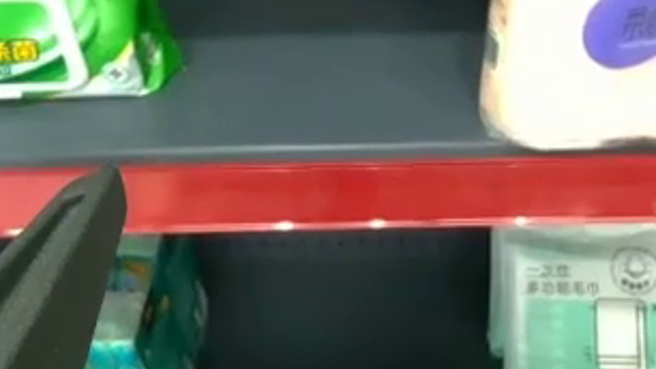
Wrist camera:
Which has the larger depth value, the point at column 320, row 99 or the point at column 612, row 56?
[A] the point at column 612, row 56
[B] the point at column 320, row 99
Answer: [B] the point at column 320, row 99
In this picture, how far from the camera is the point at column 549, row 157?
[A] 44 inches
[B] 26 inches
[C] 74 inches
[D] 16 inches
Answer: [D] 16 inches
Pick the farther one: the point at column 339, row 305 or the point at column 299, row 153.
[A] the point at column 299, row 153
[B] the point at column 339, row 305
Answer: [B] the point at column 339, row 305
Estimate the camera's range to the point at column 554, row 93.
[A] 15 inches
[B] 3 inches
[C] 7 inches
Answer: [A] 15 inches
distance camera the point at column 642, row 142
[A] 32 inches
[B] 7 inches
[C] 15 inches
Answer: [C] 15 inches
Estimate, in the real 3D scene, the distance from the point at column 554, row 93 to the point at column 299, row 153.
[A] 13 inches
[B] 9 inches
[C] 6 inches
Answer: [C] 6 inches
